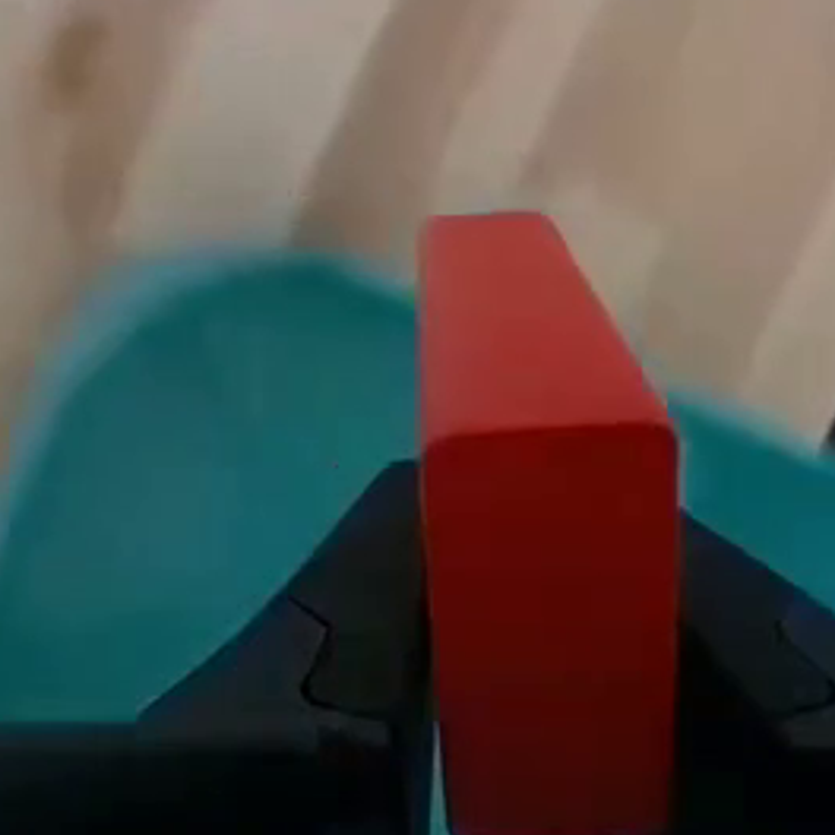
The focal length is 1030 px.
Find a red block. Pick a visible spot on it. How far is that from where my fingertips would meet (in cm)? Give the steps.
Where the fingertips would meet: pixel (492, 518), depth ≈ 11.0 cm
Red block: pixel (548, 466), depth ≈ 6.2 cm
Forward = object depth − fingertip depth = 6.2 − 11.0 = -4.8 cm
Right of the fingertips ≈ -0.1 cm
Down from the fingertips ≈ -1.1 cm
Distance = √(forward² + right² + down²) = √((-4.8)² + (-0.1)² + (-1.1)²) = 4.9 cm
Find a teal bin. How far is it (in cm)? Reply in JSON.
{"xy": [222, 396], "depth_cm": 22.7}
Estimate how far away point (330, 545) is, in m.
0.082
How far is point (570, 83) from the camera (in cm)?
24.2
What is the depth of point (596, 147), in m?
0.250
